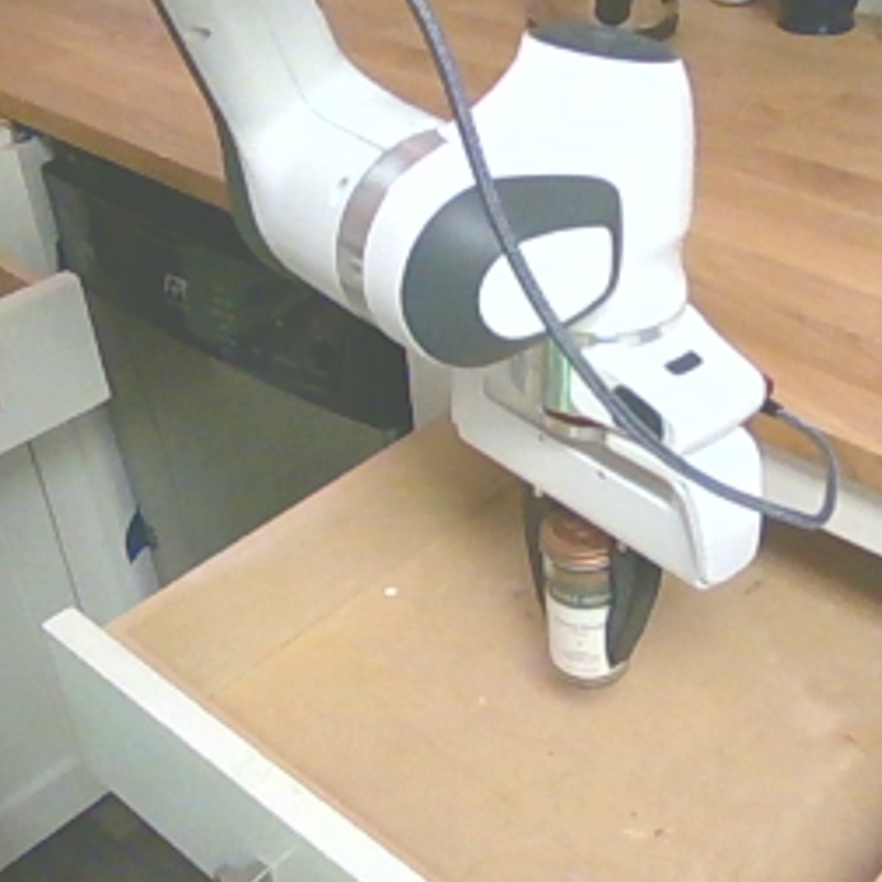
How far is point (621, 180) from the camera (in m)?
0.595
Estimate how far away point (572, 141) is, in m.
0.576
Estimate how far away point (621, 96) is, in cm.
58.3
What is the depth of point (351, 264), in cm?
57.3
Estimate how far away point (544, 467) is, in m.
0.728
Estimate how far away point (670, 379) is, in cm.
63.7
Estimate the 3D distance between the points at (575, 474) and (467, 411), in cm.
8.8
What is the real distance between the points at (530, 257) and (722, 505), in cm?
16.4
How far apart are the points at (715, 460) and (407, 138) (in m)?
0.204
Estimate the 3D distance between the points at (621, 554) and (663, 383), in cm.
12.5
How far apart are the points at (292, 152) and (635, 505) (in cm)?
23.9
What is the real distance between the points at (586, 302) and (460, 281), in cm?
6.5
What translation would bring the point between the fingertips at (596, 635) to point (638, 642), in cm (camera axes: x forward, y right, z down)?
-1.7, 2.3, 0.0
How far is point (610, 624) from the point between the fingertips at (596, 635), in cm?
3.8
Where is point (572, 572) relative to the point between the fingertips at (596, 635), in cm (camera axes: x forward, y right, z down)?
-0.5, -1.4, -3.7
